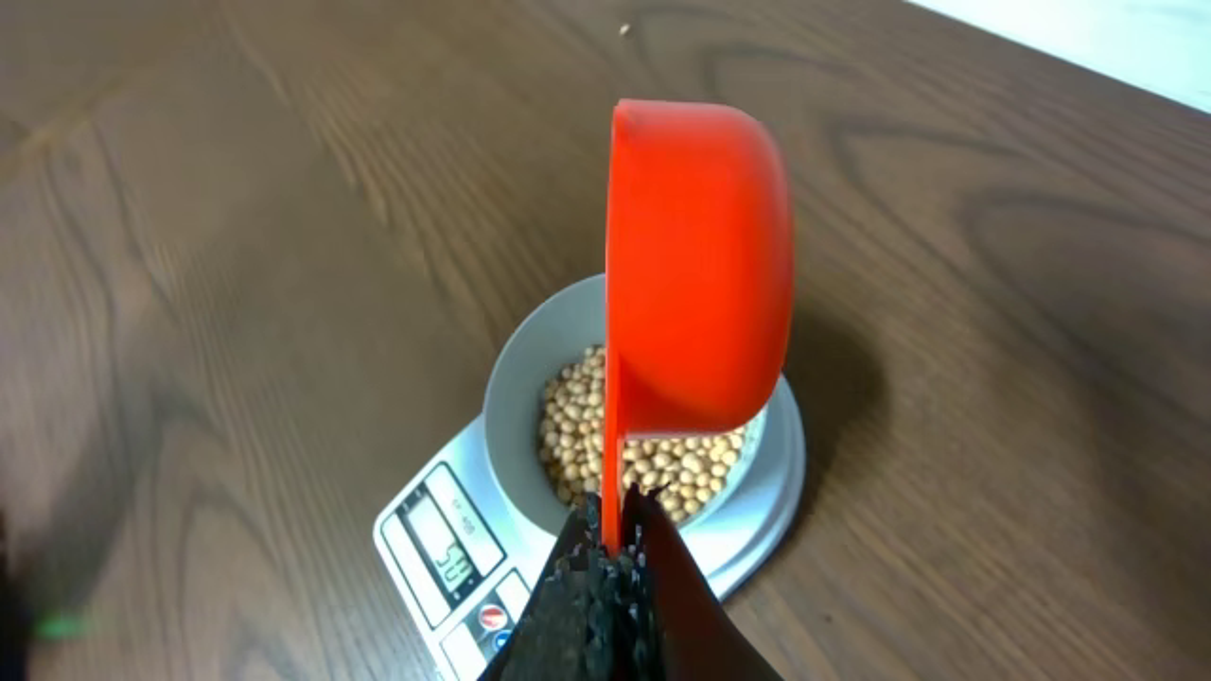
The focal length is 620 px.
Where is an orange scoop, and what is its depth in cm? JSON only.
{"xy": [701, 254], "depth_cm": 8.9}
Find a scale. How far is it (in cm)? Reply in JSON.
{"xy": [464, 551], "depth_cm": 31.3}
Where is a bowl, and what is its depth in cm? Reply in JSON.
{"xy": [561, 328], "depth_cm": 28.8}
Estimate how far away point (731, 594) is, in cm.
28.3
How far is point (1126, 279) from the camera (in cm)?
28.4
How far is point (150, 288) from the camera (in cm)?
52.9
